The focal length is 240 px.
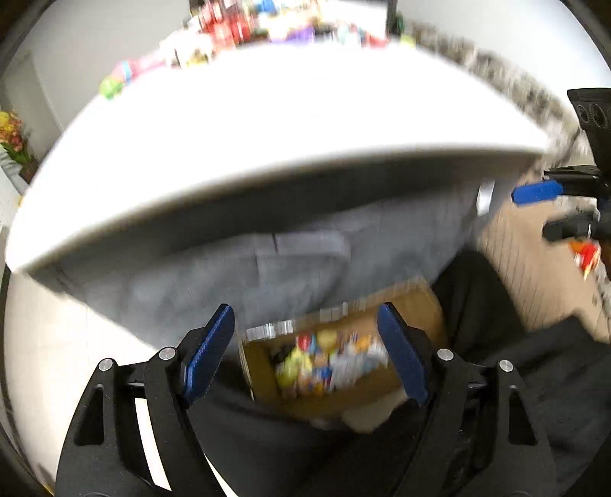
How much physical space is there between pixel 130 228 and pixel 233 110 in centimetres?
11.0

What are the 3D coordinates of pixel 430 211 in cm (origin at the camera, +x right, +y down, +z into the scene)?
(14.2, -4.3, 24.2)

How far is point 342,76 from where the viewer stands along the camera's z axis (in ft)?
0.635

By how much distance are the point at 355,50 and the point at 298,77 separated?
148 mm

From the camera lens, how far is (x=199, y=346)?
7.5 centimetres

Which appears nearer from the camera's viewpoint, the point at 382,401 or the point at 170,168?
the point at 170,168

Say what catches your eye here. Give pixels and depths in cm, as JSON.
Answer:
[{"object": "cardboard box", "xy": [336, 367], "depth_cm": 64.4}]

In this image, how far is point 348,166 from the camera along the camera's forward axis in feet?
0.420

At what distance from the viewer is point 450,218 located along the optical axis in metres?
0.279

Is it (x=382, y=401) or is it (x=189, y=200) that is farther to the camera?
(x=382, y=401)

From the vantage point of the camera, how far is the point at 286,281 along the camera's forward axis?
256mm

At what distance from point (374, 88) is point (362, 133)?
0.099m

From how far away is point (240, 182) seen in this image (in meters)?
0.114

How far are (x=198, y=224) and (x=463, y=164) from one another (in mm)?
209

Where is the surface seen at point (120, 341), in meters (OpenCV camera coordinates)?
(-0.749, 0.373, 0.665)

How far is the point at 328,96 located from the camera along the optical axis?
0.160 meters

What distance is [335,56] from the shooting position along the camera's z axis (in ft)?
0.801

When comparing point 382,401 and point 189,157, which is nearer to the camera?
point 189,157
